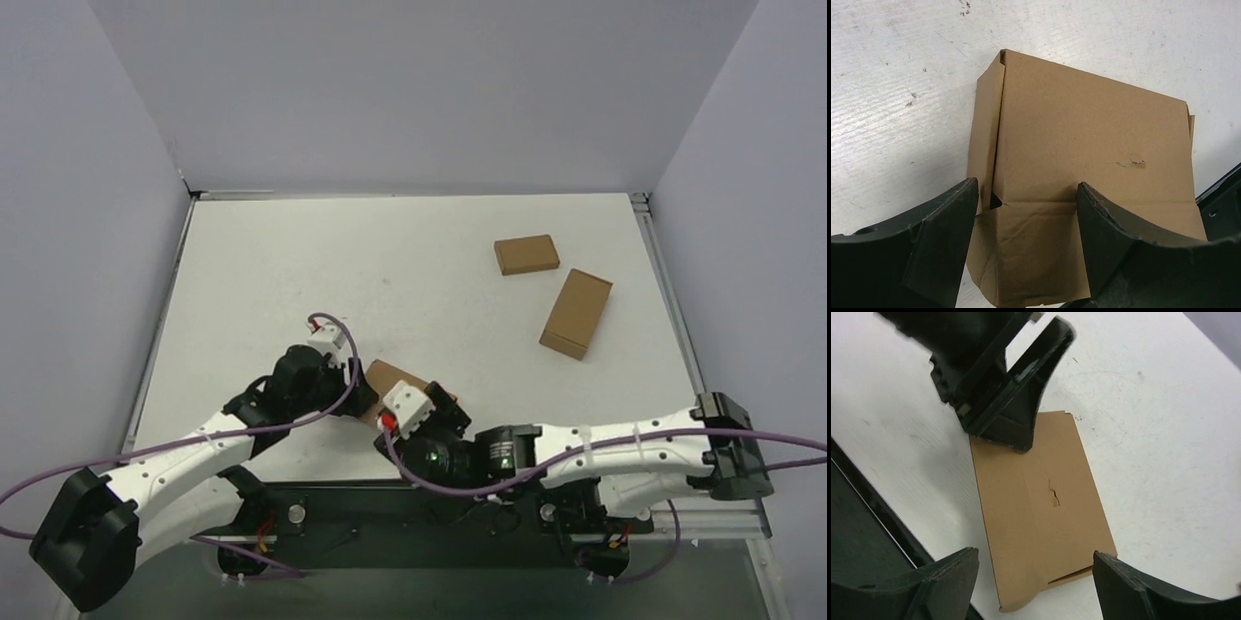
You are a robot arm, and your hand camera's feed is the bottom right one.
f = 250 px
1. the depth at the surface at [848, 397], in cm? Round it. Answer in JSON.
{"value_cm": 30}
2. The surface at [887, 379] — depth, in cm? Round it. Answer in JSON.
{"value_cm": 32}
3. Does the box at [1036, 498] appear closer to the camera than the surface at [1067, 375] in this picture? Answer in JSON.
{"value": true}
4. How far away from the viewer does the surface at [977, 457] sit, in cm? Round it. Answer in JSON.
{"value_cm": 24}
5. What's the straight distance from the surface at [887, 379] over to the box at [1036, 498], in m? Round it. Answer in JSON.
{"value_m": 0.24}
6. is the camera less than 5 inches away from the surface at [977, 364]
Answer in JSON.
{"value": false}
